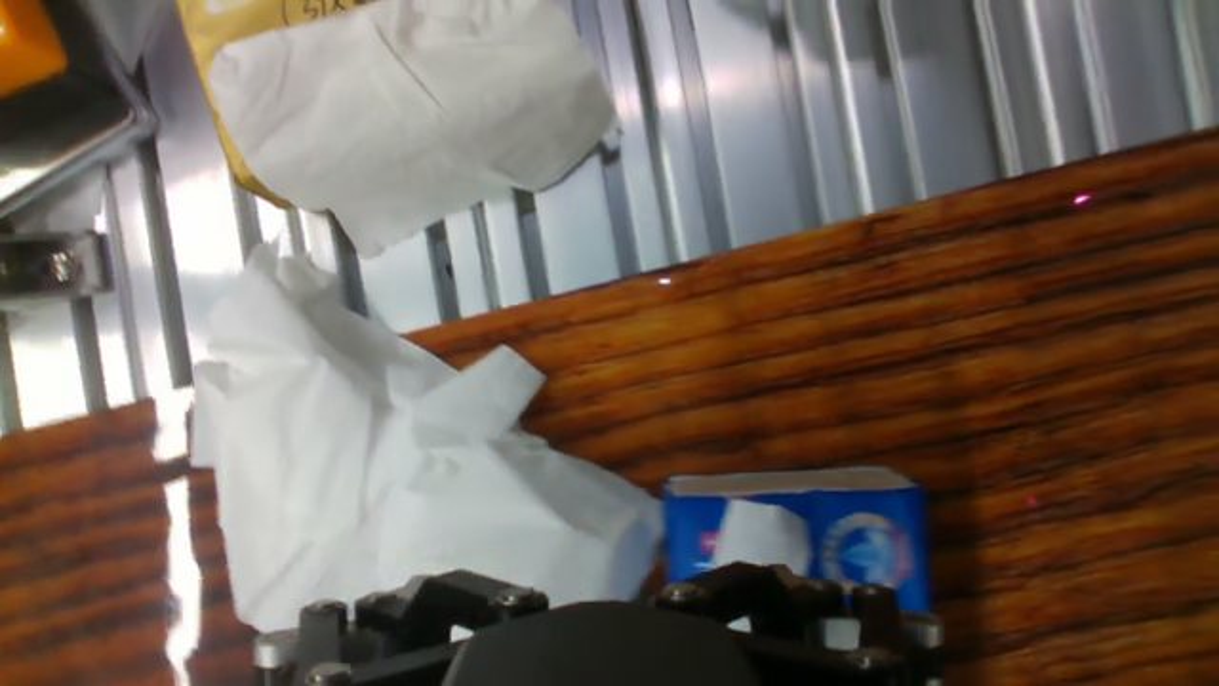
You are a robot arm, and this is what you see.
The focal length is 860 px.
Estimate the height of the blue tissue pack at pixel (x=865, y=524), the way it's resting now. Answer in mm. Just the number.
49
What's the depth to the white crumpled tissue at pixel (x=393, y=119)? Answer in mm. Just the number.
314
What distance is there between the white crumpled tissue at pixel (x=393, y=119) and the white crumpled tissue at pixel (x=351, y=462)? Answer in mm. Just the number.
139
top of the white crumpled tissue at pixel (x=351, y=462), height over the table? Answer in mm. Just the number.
36
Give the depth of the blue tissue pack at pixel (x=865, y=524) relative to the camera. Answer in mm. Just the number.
310
